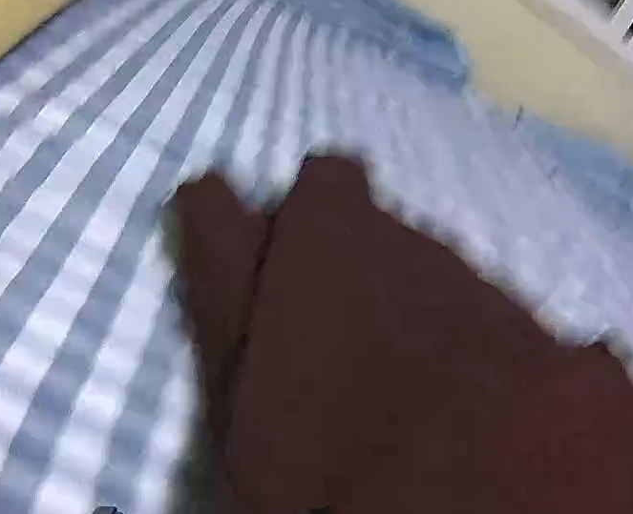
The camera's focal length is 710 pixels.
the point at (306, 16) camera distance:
42.6in.
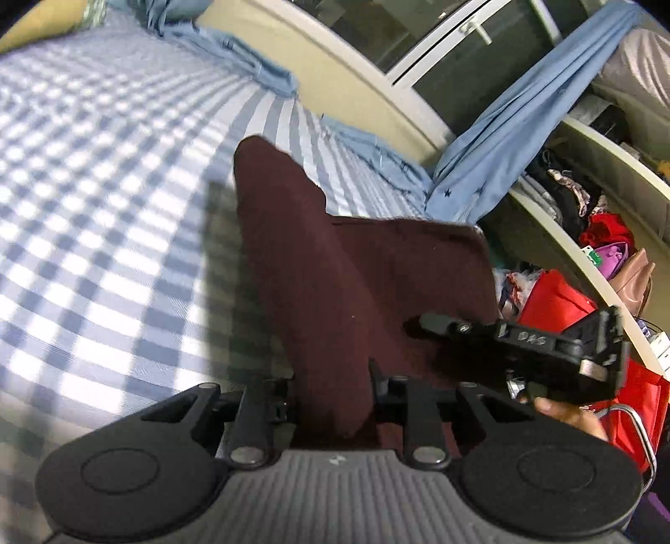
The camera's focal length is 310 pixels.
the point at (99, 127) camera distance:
8.9in.
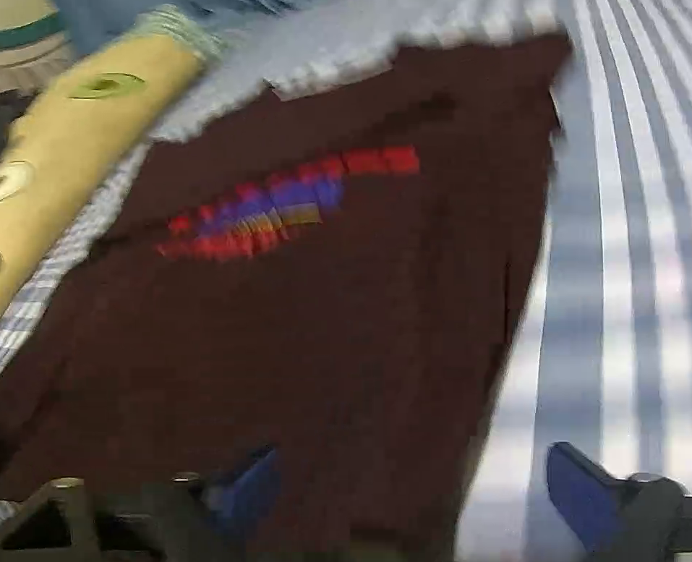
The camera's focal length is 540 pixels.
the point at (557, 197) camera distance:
14.0in.
